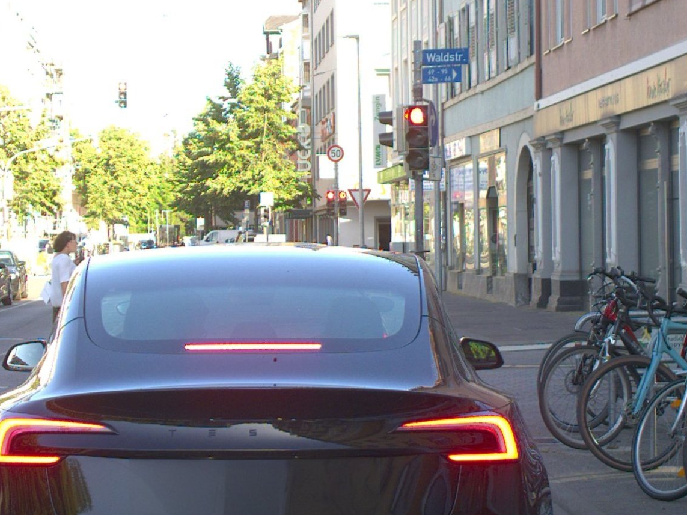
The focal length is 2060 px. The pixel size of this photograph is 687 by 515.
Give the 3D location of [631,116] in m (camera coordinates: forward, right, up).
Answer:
(32.36, 4.49, 2.18)

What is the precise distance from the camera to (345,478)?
576 centimetres

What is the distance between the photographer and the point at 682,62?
29.1 metres

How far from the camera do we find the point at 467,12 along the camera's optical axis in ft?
175

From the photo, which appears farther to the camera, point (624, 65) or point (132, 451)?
point (624, 65)

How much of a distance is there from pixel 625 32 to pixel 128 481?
2849 centimetres

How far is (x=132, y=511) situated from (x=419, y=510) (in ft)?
2.65

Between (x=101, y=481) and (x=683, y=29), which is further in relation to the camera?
(x=683, y=29)

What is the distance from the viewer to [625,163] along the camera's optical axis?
32884mm

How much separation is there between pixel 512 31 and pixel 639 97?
13787mm

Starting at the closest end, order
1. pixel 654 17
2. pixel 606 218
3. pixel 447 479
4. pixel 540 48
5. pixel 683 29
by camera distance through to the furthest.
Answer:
pixel 447 479 → pixel 683 29 → pixel 654 17 → pixel 606 218 → pixel 540 48

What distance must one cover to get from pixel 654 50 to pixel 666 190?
244 centimetres

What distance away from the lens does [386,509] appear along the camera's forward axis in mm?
5600

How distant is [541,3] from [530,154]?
329 cm

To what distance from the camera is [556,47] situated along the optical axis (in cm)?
3964

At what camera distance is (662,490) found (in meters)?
11.4

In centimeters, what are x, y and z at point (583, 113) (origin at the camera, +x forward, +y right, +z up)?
(3665, 424, 254)

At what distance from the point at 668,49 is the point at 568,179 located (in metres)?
9.15

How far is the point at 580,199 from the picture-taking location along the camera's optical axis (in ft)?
123

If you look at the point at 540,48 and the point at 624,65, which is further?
the point at 540,48

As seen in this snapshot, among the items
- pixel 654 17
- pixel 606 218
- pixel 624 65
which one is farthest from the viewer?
pixel 606 218

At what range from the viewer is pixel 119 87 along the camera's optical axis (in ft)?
211

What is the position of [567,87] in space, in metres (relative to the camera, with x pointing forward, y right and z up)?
(38.93, 4.20, 3.18)
